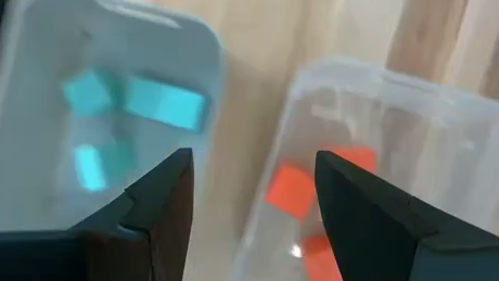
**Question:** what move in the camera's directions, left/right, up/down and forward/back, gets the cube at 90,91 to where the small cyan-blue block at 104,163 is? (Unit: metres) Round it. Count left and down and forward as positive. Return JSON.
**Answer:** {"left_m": -0.02, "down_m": 0.05, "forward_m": -0.02}

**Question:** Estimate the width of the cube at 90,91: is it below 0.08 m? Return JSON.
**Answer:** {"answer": true}

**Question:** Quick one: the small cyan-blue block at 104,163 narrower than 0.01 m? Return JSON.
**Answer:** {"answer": false}

